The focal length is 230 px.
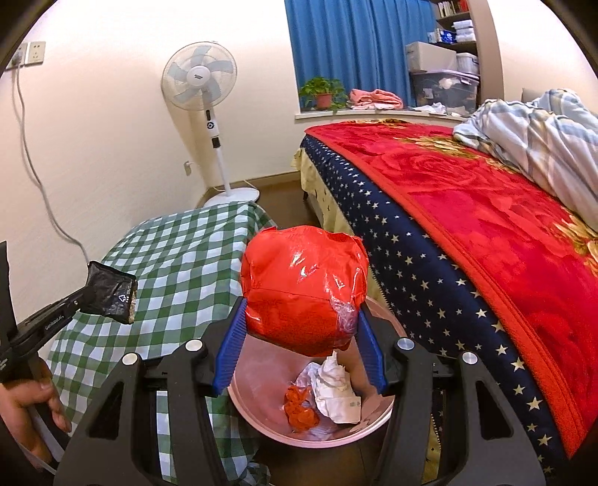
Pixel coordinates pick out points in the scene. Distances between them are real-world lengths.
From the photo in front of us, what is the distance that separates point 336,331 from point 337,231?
1.443 ft

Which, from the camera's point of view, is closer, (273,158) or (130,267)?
(130,267)

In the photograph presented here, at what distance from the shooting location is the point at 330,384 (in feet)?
1.291

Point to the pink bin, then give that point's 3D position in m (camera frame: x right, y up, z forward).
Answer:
(262, 426), at (-0.040, -0.200, 0.194)

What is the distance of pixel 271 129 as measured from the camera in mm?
1455

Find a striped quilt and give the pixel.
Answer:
(542,127)

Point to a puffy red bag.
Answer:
[303, 288]

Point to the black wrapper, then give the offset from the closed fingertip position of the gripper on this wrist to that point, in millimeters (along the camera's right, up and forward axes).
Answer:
[112, 292], offset (-236, -23, 87)

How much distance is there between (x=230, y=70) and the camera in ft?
3.181

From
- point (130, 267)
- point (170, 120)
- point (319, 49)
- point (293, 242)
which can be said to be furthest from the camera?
point (319, 49)

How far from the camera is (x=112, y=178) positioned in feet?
1.894

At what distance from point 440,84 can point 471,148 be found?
1.594 meters

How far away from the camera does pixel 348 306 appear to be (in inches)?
3.97

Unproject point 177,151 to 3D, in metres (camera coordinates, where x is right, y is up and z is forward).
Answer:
(-0.714, 0.555, 1.144)

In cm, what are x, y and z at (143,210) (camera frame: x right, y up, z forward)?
(-63.6, 14.6, 78.2)

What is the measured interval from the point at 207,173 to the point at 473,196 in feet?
5.439

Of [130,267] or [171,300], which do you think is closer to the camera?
[171,300]

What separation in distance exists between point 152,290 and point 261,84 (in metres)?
1.455

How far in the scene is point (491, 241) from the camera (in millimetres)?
187

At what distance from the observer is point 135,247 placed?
0.542 meters

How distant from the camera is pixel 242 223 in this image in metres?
0.541
